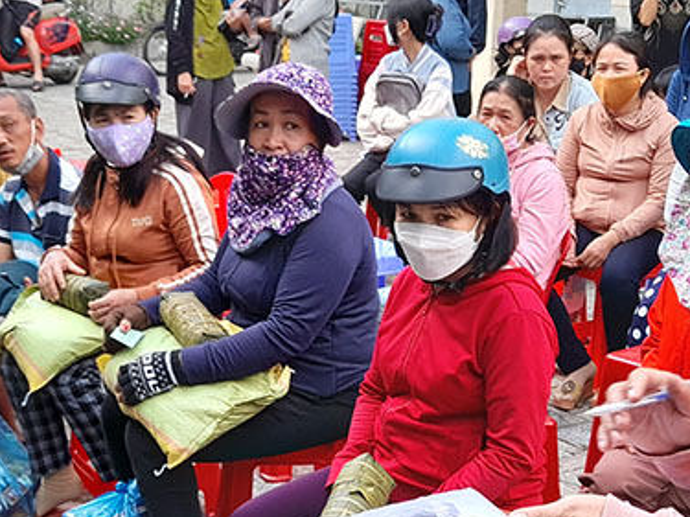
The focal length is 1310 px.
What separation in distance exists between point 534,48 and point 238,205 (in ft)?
9.19

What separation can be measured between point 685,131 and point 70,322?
1.89 metres

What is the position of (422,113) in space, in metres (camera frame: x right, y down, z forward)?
(0.37, -0.71, 6.52)

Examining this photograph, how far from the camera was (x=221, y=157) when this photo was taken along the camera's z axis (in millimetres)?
8964

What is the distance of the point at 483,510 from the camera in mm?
1538

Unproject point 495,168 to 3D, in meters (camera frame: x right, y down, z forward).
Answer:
(0.33, -0.20, 2.95)

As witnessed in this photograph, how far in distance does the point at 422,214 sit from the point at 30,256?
2.47m

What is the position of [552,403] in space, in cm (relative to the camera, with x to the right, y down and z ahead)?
(91, 64, 575)

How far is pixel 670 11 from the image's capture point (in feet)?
26.4

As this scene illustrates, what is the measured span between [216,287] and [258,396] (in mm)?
516

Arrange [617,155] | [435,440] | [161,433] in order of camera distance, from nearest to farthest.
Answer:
[435,440] → [161,433] → [617,155]

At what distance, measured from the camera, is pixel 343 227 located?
3.64 m

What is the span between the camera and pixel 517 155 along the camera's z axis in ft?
17.3

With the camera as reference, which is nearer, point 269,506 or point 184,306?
point 269,506

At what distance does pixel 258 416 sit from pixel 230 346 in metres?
0.22

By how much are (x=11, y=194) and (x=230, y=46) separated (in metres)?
5.58

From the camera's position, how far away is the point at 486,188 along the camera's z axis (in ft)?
9.47

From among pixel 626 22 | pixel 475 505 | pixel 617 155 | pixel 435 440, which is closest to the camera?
pixel 475 505

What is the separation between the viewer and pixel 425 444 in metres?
2.96

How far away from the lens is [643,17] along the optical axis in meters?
8.09

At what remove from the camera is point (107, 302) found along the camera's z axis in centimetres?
409

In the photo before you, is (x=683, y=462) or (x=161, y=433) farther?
(x=161, y=433)

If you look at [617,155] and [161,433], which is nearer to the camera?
[161,433]
